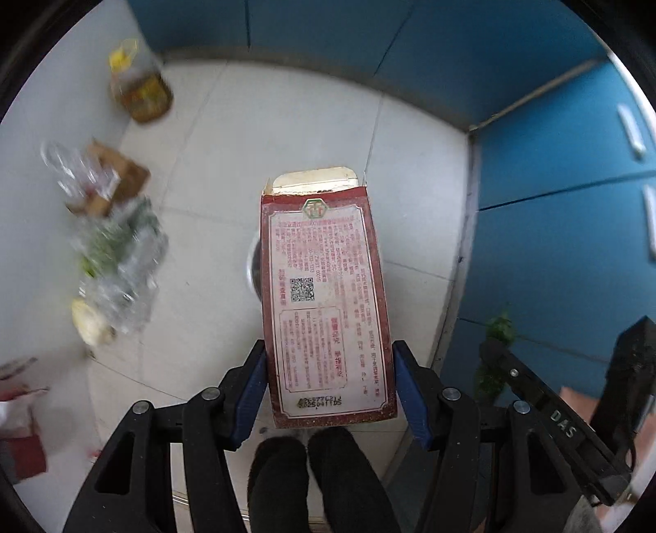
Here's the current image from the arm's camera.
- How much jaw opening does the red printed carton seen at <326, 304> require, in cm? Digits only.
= 5.8
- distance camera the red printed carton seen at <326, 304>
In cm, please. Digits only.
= 11.5
